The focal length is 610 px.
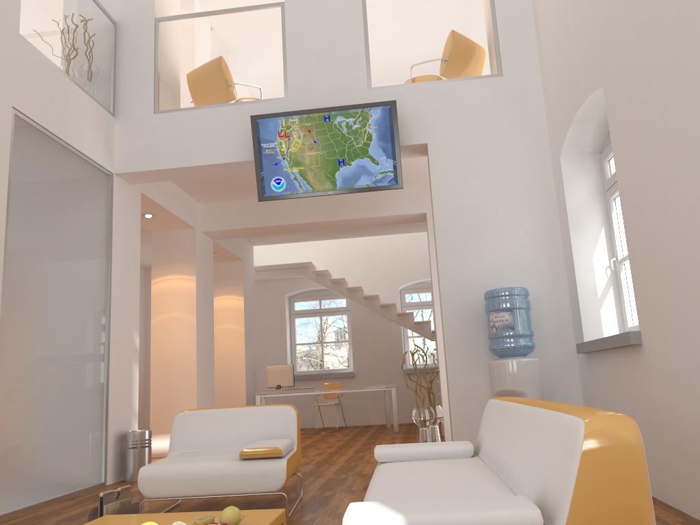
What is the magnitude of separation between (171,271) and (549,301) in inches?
200

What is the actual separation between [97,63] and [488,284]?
4.36 metres

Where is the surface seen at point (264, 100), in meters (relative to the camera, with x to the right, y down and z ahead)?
(-0.85, -1.63, 6.09)

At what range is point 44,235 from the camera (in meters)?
4.91

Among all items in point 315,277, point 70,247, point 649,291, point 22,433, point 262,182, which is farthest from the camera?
point 315,277

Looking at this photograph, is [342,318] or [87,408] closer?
[87,408]

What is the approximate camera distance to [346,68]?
6.04 meters

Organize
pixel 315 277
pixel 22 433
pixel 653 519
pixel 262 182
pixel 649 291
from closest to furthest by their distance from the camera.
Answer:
pixel 653 519 < pixel 649 291 < pixel 22 433 < pixel 262 182 < pixel 315 277

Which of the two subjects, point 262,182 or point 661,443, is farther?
point 262,182

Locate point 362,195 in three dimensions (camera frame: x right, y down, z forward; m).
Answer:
(0.17, -0.92, 8.32)

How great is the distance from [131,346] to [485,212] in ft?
12.4

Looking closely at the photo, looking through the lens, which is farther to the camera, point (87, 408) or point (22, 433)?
point (87, 408)

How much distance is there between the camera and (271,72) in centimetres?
615

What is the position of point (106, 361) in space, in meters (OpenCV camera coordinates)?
(-2.29, 0.94, 5.71)

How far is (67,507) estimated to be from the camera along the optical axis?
177 inches

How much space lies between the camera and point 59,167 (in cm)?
521

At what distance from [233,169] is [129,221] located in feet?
4.13

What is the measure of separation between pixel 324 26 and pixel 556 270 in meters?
3.32

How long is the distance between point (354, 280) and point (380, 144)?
6.64 meters

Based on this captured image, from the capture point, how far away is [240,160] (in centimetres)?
598

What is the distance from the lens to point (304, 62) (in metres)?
6.11

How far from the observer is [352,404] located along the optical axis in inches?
460

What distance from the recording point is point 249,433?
4311 millimetres
